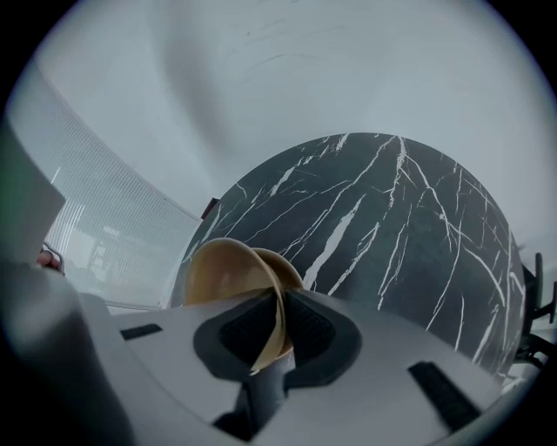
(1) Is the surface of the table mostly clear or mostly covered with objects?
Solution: The visible surface of the table is mostly clear.
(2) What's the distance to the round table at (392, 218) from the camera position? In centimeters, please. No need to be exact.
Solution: 17
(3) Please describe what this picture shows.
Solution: The picture shows a gripper with dark fingertips at a tan, cup-like object, above a round black table with white marble-like veins.
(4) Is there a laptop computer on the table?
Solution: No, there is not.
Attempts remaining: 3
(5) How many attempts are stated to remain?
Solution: There are 3 attempts remaining.
